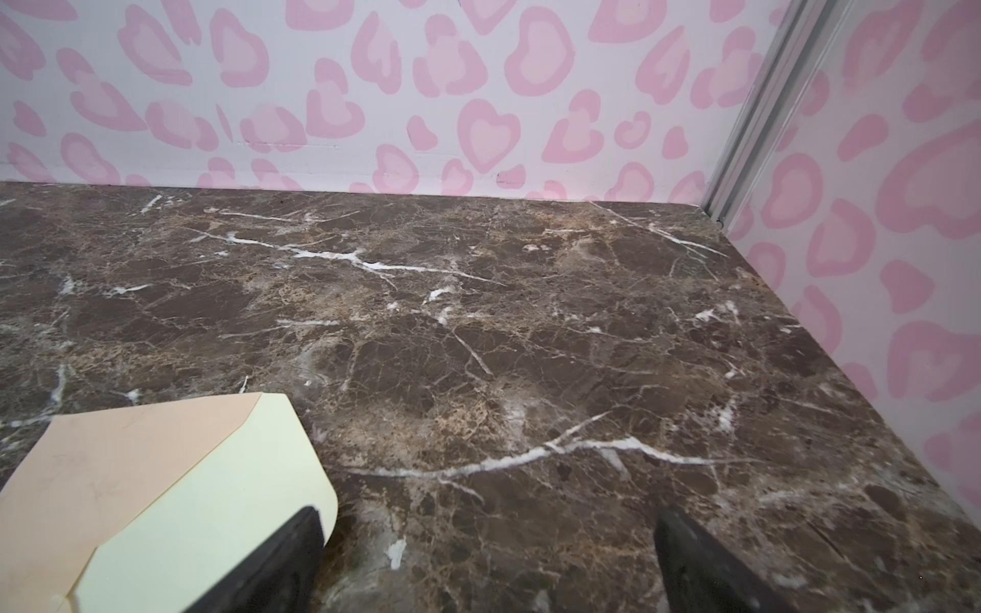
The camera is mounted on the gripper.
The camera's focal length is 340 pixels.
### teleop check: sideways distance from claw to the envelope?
17.0 cm to the left

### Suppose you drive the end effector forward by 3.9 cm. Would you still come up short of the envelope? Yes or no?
yes

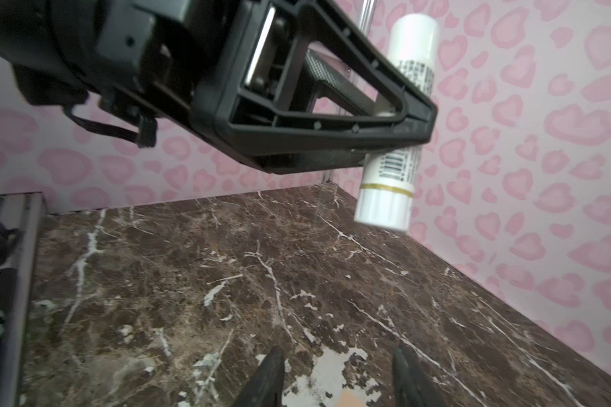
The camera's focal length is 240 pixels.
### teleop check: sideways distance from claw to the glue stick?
2.3 cm to the right

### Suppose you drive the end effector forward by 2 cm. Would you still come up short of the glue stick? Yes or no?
yes

